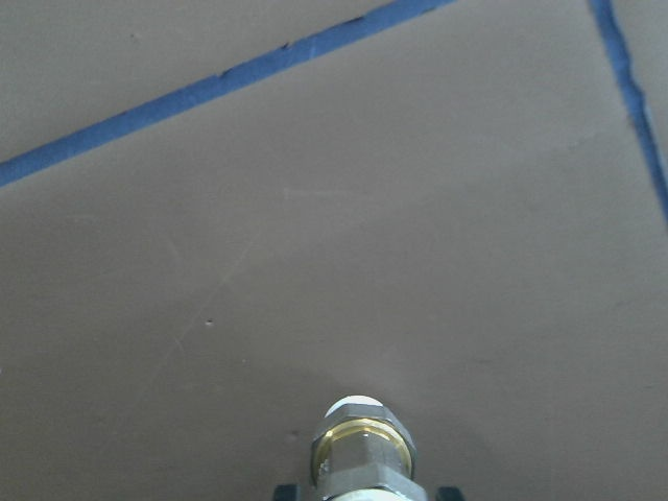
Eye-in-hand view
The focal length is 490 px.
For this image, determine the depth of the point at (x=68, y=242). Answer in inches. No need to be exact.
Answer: Its depth is about 9 in.
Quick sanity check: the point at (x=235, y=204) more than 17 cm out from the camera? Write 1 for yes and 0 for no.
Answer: 1
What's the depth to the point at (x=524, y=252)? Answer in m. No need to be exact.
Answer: 0.22 m, roughly.
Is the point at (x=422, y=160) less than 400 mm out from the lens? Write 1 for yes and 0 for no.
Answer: 1
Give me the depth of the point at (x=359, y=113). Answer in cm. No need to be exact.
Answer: It's 22 cm away.
